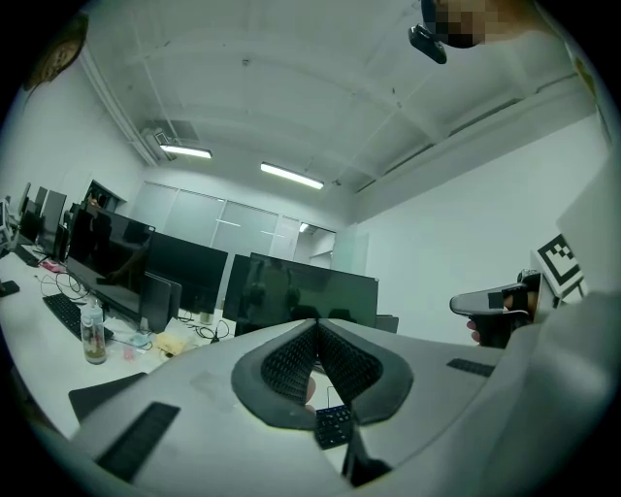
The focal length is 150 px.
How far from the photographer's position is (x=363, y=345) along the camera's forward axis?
0.218 feet

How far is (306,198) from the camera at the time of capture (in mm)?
3244

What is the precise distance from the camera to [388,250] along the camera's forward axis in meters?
2.086

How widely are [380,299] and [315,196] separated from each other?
8.400ft

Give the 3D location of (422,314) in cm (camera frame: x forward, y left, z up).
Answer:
(131.0, -118.7, -74.2)

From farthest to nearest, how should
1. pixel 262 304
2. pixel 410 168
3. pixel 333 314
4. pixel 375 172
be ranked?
1. pixel 375 172
2. pixel 410 168
3. pixel 333 314
4. pixel 262 304

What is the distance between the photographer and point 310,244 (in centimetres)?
343.7

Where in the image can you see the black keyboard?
[334, 425]

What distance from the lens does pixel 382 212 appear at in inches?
101.30

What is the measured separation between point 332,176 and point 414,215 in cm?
215.5

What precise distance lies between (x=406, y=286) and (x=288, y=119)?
10.304 feet

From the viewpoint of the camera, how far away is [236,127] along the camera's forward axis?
2.009m

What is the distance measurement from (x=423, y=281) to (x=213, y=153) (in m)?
4.530

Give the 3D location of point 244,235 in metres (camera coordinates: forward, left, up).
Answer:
(2.729, 1.388, 0.241)

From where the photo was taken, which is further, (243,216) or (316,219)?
(316,219)

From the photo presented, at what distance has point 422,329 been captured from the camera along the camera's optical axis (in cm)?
124.2

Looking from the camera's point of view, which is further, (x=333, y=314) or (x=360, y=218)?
(x=360, y=218)

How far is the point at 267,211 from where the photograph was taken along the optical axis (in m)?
2.929
